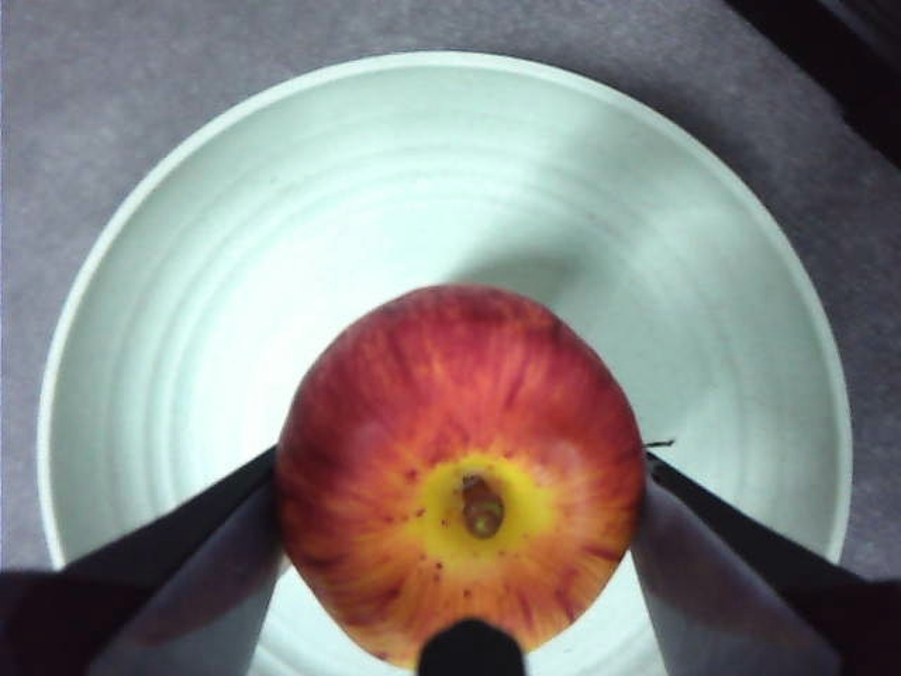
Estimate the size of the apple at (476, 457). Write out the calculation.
Actual size ≈ 6.3 cm
Endpoints: (325, 609), (588, 346)
Size in pixels = sqrt((588 - 325)^2 + (609 - 346)^2) = 372 px
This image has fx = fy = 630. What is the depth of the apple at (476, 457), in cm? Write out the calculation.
Distance = focal length * actual size / size in pixels = 630 * 6.3 / 372 = 10.7 cm
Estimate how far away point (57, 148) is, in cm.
18.2
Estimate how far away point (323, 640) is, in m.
0.18
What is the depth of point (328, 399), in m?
0.10
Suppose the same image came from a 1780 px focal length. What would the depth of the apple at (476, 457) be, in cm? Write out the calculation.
Distance = focal length * actual size / size in pixels = 1780 * 6.3 / 372 = 30.1 cm
